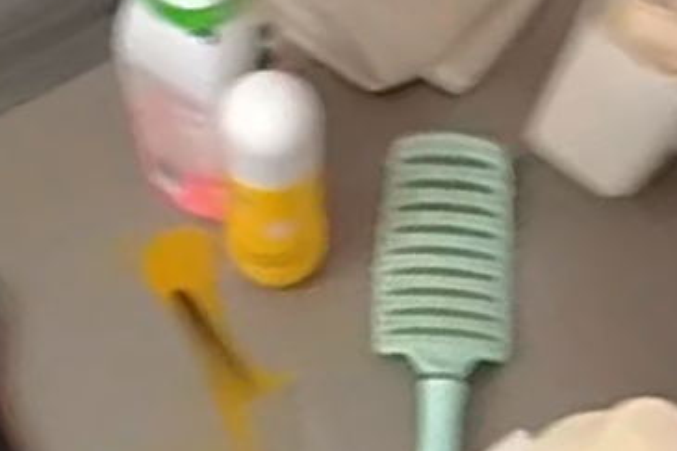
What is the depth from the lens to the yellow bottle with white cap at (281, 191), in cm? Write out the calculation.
Edge pixels: (269, 67), (278, 289)
Physical size across the view ~ 10.6 cm
Size in the image = sqrt((278 - 269)**2 + (289 - 67)**2) = 222 px
Focal length ~ 1290 px
Depth = focal length * physical size / size in the image = 1290 * 10.6 / 222 = 61.6 cm
